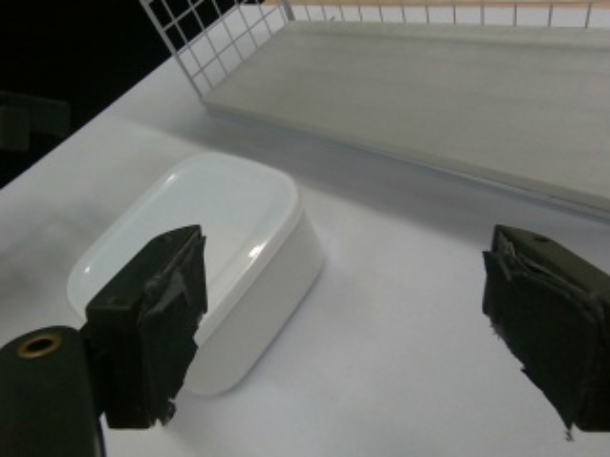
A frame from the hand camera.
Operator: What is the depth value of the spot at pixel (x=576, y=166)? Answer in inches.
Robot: 9.0 inches
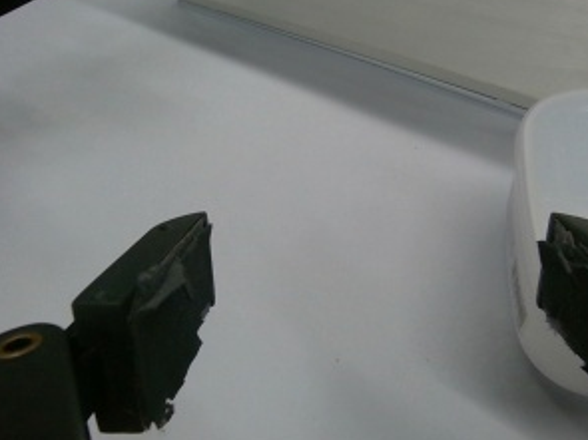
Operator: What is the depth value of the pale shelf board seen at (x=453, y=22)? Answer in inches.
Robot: 11.7 inches
